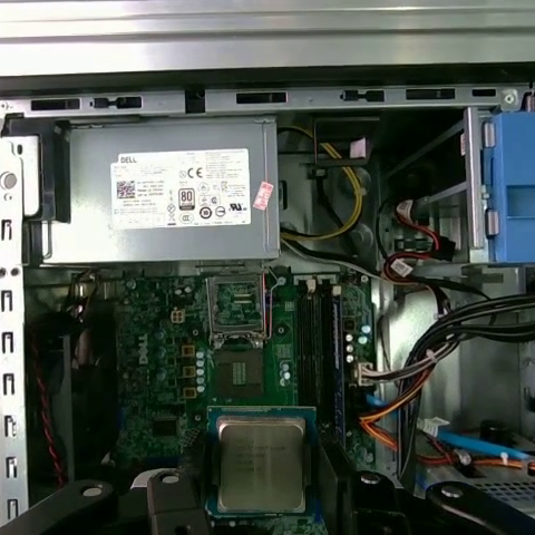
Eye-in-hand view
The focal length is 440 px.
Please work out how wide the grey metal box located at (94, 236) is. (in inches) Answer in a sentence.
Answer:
For the grey metal box located at (94, 236), the width is 3.1 in.
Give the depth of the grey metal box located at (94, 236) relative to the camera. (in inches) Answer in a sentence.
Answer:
The grey metal box located at (94, 236) appears at a camera distance of 9.7 in.
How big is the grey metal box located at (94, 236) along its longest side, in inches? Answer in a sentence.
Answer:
Lengthwise, the grey metal box located at (94, 236) comes in at around 4.5 in.
